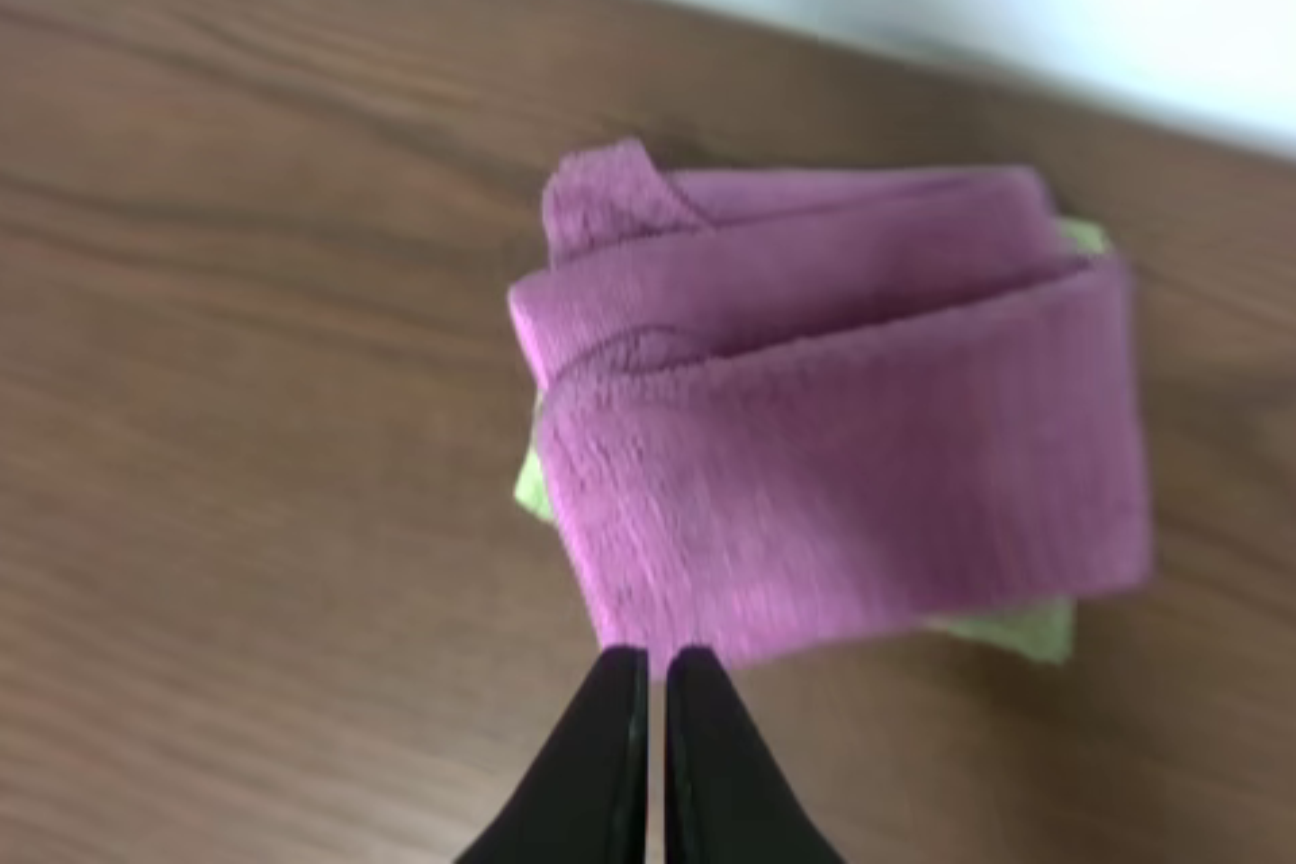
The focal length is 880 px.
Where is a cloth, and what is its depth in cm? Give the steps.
Position in the image: (827, 341)
Opposite edges: (541, 417), (1129, 358)
Size in the image = sqrt((1129 - 541)^2 + (417 - 358)^2) = 591 px
Physical size: about 14.7 cm
Distance = focal length * physical size / size in the image = 880 * 14.7 / 591 = 21.9 cm
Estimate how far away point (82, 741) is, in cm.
26.8
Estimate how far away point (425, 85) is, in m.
0.324
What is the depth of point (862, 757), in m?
0.263
